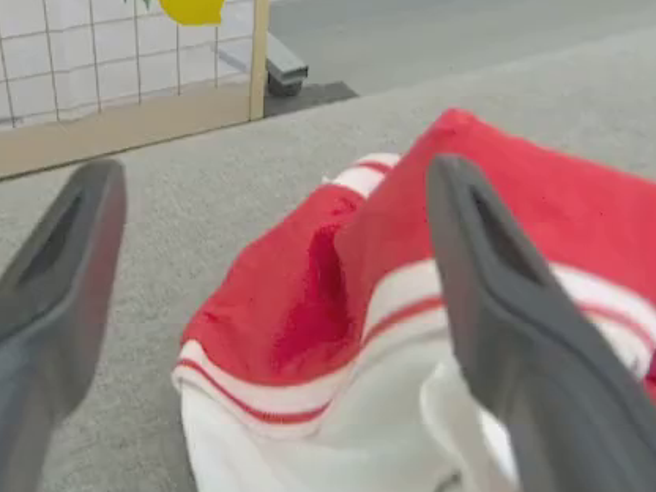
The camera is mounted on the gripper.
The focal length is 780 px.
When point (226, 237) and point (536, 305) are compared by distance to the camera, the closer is point (536, 305).
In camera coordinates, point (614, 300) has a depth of 16.4 centimetres.
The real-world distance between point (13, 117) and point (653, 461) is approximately 84.7 centimetres.
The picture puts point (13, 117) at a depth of 81.2 centimetres.
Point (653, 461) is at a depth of 7.0 centimetres.
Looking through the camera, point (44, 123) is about 83.8 centimetres away.
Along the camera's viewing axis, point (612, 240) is 17.2 centimetres out.
